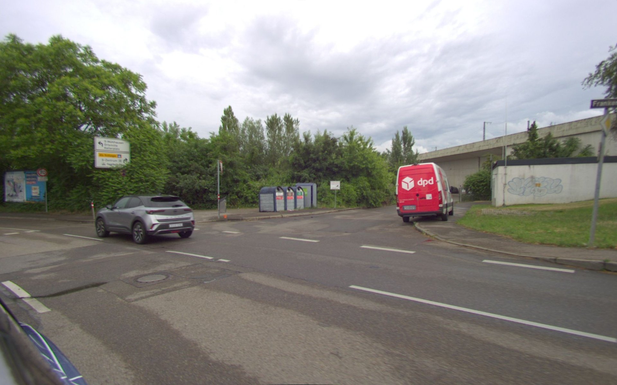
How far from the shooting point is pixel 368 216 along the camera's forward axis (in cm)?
1957

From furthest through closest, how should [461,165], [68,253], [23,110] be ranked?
1. [461,165]
2. [23,110]
3. [68,253]

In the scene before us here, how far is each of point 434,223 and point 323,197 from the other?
47.5 ft

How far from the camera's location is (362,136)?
30672 millimetres

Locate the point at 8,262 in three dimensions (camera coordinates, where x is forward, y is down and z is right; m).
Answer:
(7.20, 1.56, -6.63)

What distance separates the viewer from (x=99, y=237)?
37.2 feet

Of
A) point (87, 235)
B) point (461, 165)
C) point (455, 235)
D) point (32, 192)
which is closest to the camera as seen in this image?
point (455, 235)

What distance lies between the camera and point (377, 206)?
97.3 feet

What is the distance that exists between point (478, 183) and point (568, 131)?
705 inches

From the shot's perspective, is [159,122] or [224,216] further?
[159,122]

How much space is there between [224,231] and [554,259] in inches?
412

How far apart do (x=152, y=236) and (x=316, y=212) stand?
12.8 metres

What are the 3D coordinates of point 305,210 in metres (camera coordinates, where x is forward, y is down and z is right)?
(22.25, 1.31, 0.14)

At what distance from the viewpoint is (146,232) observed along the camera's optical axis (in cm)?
963

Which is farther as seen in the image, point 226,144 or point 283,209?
point 226,144

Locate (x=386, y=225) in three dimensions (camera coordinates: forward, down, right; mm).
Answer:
(14378, 1493, 3713)

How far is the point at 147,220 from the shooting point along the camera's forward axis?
9.36 m

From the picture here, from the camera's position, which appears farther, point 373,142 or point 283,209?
point 373,142

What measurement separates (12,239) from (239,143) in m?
20.8

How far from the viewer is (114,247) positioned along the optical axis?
9.28m

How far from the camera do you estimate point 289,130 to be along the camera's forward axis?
3398cm

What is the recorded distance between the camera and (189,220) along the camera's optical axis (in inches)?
371

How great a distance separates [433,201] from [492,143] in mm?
55437
